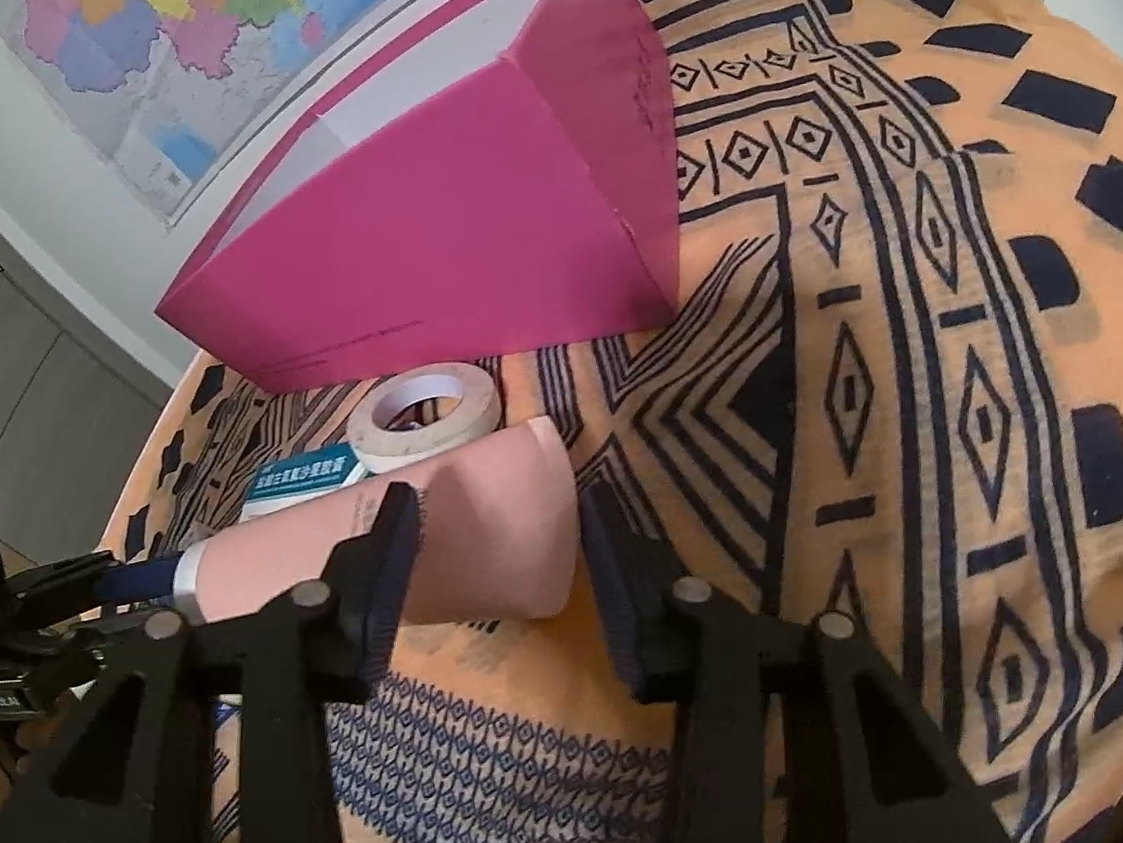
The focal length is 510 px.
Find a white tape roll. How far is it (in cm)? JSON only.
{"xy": [382, 449], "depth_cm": 17.0}
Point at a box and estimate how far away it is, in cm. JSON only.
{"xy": [476, 198], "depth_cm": 14.0}
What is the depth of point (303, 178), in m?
0.379
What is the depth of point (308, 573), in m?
0.137
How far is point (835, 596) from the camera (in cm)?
8.6
